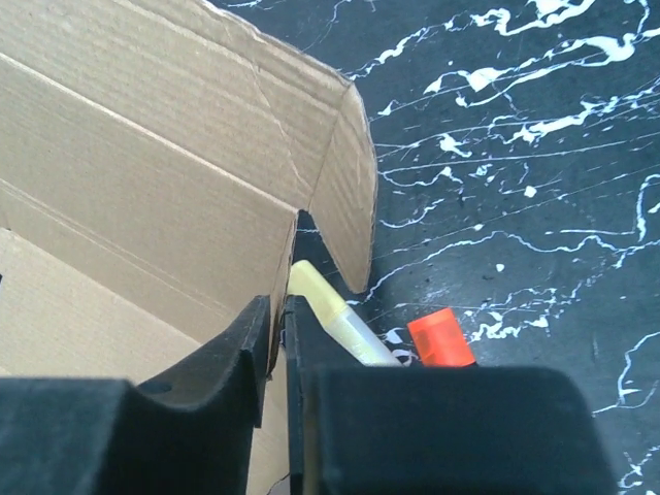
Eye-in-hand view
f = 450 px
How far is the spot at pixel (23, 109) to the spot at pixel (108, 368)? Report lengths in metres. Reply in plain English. Roughly 0.153m in a straight line.
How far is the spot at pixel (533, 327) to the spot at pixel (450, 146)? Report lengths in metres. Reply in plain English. Roughly 0.118m in a straight line.
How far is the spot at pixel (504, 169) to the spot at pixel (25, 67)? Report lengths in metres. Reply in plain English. Roughly 0.249m in a straight line.
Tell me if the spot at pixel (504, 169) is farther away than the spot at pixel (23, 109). Yes
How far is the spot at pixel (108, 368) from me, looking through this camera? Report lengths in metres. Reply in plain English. I'd estimate 0.255m.
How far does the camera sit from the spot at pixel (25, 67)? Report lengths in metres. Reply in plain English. Its depth is about 0.156m.
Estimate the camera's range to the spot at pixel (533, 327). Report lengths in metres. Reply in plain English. Looks like 0.257m.
